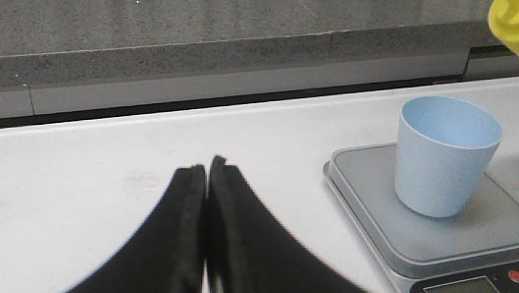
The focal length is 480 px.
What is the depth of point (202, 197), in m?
0.107
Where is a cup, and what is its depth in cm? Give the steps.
Location: (435, 128)
Edge pixels: (438, 216), (455, 98)
Size in pixels = sqrt((455 - 438)^2 + (216 - 98)^2) = 119 px
True size: about 10.0 cm
Depth = focal length * true size / size in pixels = 480 * 10.0 / 119 = 40.3 cm
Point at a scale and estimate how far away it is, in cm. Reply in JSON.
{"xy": [452, 267], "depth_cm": 37.3}
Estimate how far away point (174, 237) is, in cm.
8.4
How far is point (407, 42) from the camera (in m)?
0.634
